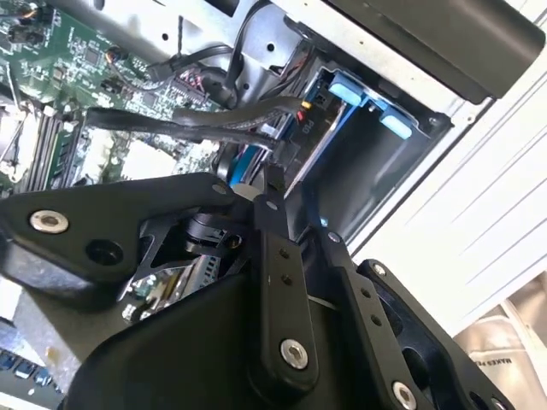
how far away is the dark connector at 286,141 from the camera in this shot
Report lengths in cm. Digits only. 18.7
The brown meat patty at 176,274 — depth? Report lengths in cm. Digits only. Not visible
